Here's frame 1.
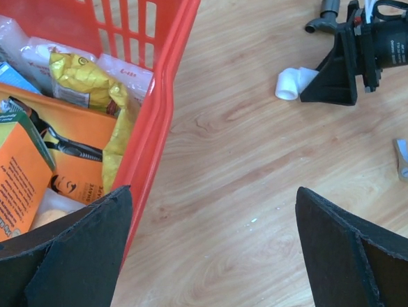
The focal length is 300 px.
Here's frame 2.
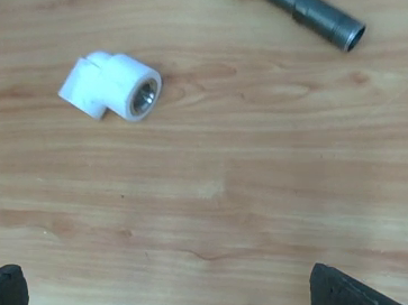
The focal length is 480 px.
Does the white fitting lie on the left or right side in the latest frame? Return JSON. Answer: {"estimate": "left"}
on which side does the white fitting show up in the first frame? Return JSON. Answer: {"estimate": "right"}
